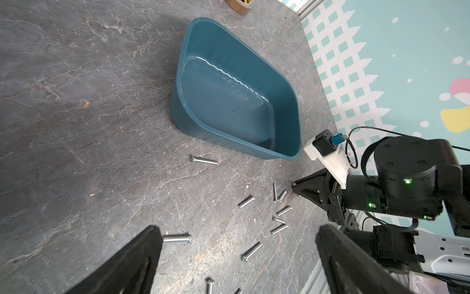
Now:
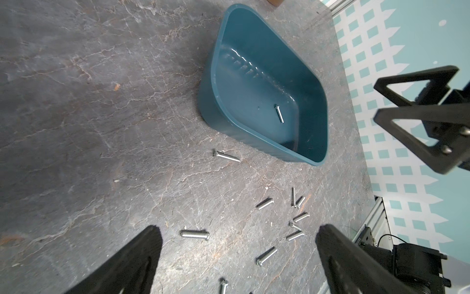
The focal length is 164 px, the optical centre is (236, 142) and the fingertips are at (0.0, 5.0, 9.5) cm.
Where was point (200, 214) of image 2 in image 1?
[181, 218]
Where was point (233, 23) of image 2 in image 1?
[198, 35]
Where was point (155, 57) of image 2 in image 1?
[125, 73]
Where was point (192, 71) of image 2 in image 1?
[163, 82]
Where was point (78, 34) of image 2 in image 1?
[43, 57]
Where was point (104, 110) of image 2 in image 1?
[74, 128]
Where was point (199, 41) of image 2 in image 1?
[168, 54]
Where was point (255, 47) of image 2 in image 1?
[223, 55]
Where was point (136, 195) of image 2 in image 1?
[113, 207]
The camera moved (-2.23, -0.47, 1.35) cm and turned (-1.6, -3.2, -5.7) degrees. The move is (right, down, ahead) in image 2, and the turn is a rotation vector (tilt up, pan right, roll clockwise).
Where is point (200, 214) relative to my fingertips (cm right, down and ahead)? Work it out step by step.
Same point in image 1: (181, 218)
Lens distortion: small
Without the rotation = (181, 218) rotated by (1.6, 3.2, 5.7) degrees = (185, 206)
Parallax in x = 185 - 200 = -15 px
Pixels from centre = 185 - 236 = -51 px
Depth = (focal length * move right - pixels from centre * move ahead) / parallax = (164 * (-2.23) - (-51) * 1.35) / (-15) = (-365.72 - (-68.85)) / (-15) = -296.87 / (-15) = 19.8 cm
Right of the camera: about -4.4 cm
Down from the camera: about 8.1 cm
From the fingertips = (right, down, depth) - fingertips = (-4.4, 8.1, 19.8) - (0.0, 5.0, 9.5) = (-4.4, 3.1, 10.3) cm
Between the fingers? no
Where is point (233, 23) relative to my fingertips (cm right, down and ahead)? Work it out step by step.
Same point in image 1: (198, 35)
Lens distortion: small, but non-square pixels can throw off triangulation
Estimated depth: about 22.4 cm
Right of the camera: about -0.4 cm
Down from the camera: about -15.2 cm
From the fingertips = (right, down, depth) - fingertips = (-0.4, -15.2, 22.4) - (0.0, 5.0, 9.5) = (-0.4, -20.2, 12.9) cm
Between the fingers? no
